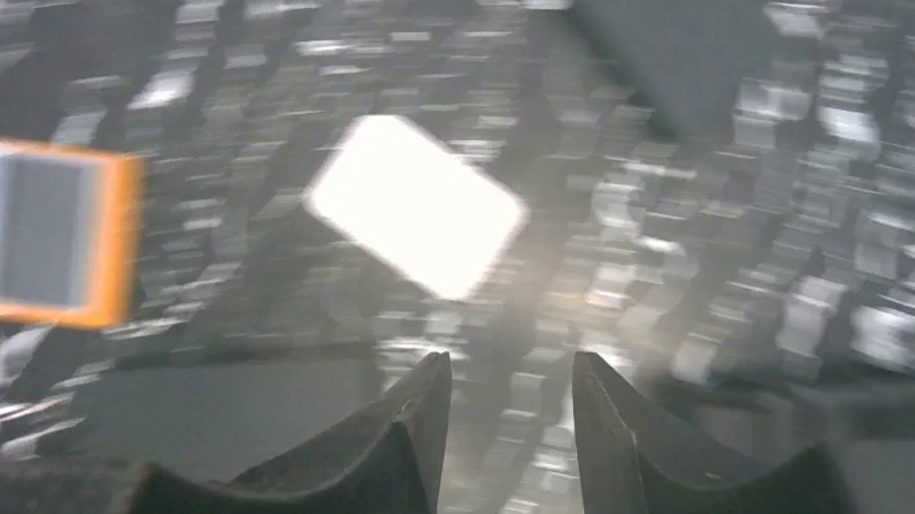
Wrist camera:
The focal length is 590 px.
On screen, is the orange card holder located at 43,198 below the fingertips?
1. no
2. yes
1
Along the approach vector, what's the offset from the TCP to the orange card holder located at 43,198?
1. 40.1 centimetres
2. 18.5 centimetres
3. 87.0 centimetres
2
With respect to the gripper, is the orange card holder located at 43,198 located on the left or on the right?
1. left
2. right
1
